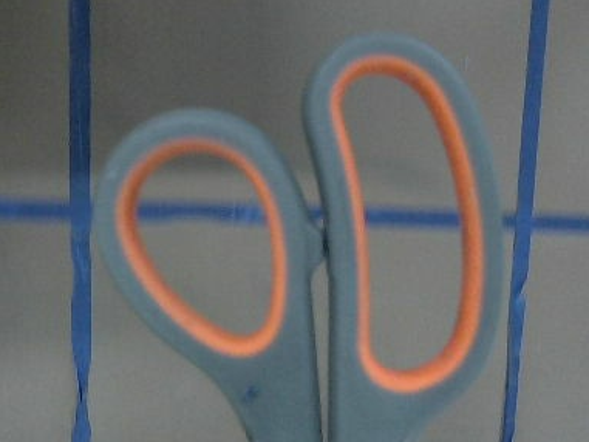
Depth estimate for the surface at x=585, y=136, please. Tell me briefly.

The depth of the surface at x=585, y=136 is 0.403 metres.

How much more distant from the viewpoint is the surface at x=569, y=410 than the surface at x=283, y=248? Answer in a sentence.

The distance from the camera to the surface at x=569, y=410 exceeds that to the surface at x=283, y=248 by 0.271 metres.

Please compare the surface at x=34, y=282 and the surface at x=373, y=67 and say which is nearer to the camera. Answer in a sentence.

Of the two, the surface at x=34, y=282 and the surface at x=373, y=67, the one nearest the camera is the surface at x=373, y=67.

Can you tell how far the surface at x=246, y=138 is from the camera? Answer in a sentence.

The distance from the camera to the surface at x=246, y=138 is 0.168 metres.

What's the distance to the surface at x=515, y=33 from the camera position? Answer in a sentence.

The surface at x=515, y=33 lies at roughly 0.391 metres from the camera.

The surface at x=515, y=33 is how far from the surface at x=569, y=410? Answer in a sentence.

Measured point to point, the surface at x=569, y=410 and the surface at x=515, y=33 are 0.216 metres apart.

